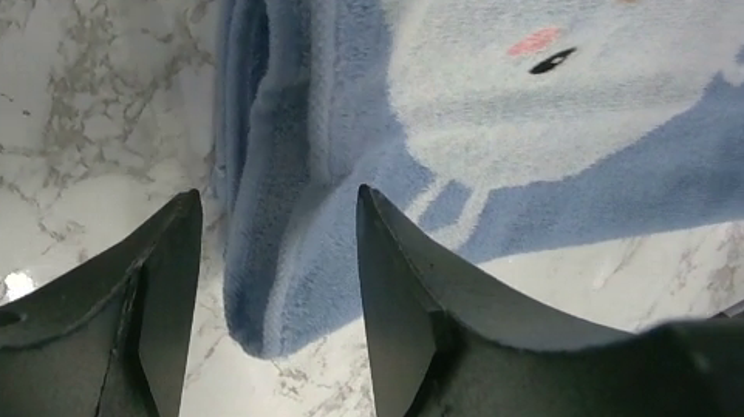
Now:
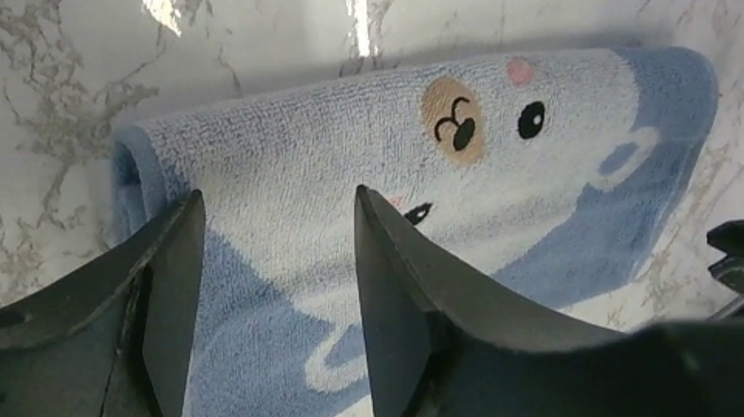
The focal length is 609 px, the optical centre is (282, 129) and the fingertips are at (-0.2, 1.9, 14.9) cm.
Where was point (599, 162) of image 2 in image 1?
[739, 46]
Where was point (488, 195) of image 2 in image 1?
[630, 52]
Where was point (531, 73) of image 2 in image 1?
out of view
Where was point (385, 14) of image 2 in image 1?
out of view
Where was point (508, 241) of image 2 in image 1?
[627, 118]
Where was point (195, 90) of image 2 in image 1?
out of view
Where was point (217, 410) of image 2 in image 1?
[313, 251]
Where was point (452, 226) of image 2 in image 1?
[579, 83]
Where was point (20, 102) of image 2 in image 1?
out of view
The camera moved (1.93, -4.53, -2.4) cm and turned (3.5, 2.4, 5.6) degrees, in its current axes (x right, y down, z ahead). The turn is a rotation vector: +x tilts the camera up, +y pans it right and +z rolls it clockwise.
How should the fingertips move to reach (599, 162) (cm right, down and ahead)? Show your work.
In image 1: (739, 46)
Lens distortion: small
With the camera's turn undone = (739, 46) rotated by (-3.5, -2.4, -5.6) degrees = (689, 44)
Parallax in y = 44 - 162 = -118 px
Pixels from centre = 44 - 129 = -85 px
Depth = (focal length * move down - pixels from centre * move ahead) / parallax = (609 * (-4.53) - (-85) * (-2.4)) / (-118) = (-2758.77 - 204) / (-118) = -2962.77 / (-118) = 25.1 cm
Right of the camera = (x - centre x) * depth / focal length = (599 - 282) * 25.1 / 609 = 13.1 cm
Down from the camera = (y - centre y) * depth / focal length = (162 - 129) * 25.1 / 609 = 1.4 cm
From the fingertips = (right, down, depth) - fingertips = (13.1, 1.4, 25.1) - (-0.2, 1.9, 14.9) = (13.3, -0.5, 10.2) cm
Is that point where the fingertips would close? no
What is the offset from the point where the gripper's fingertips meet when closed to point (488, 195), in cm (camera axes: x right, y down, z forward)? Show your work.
In image 1: (630, 52)
Lens distortion: small
With the camera's turn undone = (630, 52) rotated by (-3.5, -2.4, -5.6) degrees = (588, 59)
Parallax in y = 59 - 195 = -136 px
Pixels from centre = 59 - 129 = -70 px
Depth = (focal length * move down - pixels from centre * move ahead) / parallax = (609 * (-4.53) - (-70) * (-2.4)) / (-136) = (-2758.77 - 168) / (-136) = -2926.77 / (-136) = 21.5 cm
Right of the camera = (x - centre x) * depth / focal length = (488 - 282) * 21.5 / 609 = 7.3 cm
Down from the camera = (y - centre y) * depth / focal length = (195 - 129) * 21.5 / 609 = 2.3 cm
From the fingertips = (right, down, depth) - fingertips = (7.3, 2.3, 21.5) - (-0.2, 1.9, 14.9) = (7.5, 0.4, 6.6) cm
Is that point where the fingertips would close? no
